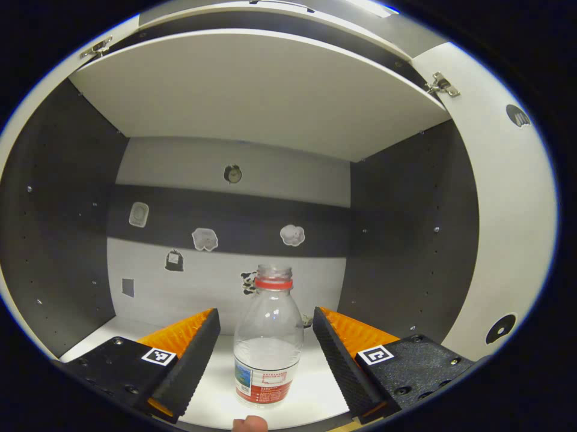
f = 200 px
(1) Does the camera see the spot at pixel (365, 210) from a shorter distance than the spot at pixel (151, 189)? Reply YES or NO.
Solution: NO.
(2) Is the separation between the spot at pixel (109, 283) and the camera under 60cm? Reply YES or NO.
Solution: YES.
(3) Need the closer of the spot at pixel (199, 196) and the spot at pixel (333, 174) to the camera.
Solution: The spot at pixel (199, 196).
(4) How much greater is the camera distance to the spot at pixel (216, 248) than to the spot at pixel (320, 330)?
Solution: Roughly 19cm.
